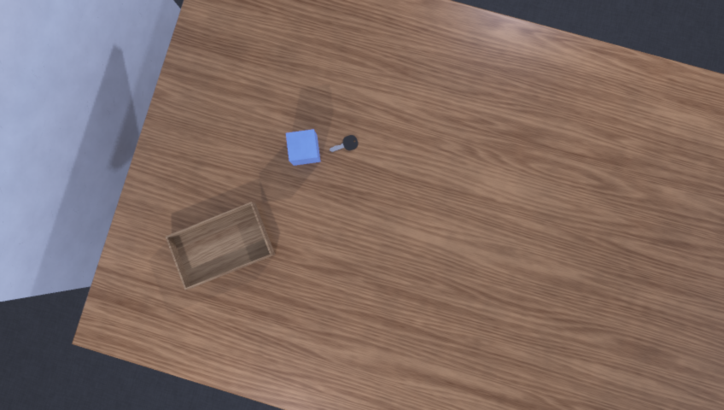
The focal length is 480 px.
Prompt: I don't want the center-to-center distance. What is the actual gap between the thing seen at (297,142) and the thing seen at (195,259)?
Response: approximately 9.1 centimeters

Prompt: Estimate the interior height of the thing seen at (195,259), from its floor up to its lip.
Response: approximately 2.3 centimeters

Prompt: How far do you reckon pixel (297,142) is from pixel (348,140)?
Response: approximately 9.2 centimeters

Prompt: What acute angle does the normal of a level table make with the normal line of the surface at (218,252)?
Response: approximately 0 deg

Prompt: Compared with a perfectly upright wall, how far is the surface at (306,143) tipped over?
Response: approximately 90 deg

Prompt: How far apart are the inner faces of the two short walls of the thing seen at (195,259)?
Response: approximately 14.7 centimeters

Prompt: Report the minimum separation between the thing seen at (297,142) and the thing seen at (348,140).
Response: approximately 1.8 centimeters

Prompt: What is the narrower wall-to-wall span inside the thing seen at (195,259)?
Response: approximately 8.8 centimeters

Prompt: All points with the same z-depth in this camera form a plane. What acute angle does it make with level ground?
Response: approximately 4 deg

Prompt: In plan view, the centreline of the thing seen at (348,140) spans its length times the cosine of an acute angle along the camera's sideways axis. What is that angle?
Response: approximately 20 deg

